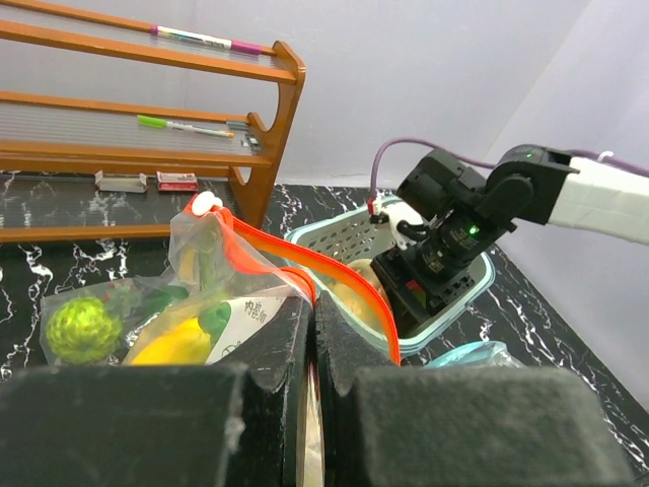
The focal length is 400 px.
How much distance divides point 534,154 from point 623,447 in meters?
0.54

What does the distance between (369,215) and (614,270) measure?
556 mm

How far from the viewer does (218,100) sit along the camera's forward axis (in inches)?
28.61

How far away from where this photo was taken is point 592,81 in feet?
2.70

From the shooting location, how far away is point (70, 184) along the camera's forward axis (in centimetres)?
66.0

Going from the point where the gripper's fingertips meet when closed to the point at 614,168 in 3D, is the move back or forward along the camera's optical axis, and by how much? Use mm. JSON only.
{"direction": "forward", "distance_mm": 206}

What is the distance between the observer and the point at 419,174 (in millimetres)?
440

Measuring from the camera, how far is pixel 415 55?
797 millimetres

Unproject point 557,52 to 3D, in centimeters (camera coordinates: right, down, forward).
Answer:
(54.5, -44.1, 89.2)

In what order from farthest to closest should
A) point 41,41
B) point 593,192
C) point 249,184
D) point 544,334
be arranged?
point 544,334 > point 249,184 > point 41,41 > point 593,192

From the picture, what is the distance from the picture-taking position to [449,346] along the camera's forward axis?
0.66 m

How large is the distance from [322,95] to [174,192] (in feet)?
1.13

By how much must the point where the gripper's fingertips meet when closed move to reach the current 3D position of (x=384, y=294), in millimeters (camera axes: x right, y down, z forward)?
(89, 43, 362)

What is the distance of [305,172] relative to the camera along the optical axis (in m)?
0.90

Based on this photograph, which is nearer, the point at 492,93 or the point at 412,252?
the point at 412,252

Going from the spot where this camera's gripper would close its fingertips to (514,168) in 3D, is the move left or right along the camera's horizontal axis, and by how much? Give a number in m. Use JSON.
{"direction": "right", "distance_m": 0.186}

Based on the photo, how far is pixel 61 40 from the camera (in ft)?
1.28

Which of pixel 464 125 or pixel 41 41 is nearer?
pixel 41 41

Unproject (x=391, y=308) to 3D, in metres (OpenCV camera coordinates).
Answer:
(0.093, 0.078, 0.497)

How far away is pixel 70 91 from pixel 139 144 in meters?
0.20

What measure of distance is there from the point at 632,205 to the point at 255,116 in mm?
532

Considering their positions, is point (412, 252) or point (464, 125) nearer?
point (412, 252)

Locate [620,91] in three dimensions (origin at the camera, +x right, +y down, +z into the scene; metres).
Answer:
(0.601, -0.307, 0.780)

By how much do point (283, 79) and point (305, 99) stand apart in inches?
11.09

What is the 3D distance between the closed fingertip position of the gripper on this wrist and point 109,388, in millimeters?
117

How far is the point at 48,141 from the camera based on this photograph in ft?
1.60

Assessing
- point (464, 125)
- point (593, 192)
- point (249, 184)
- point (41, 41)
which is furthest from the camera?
point (464, 125)
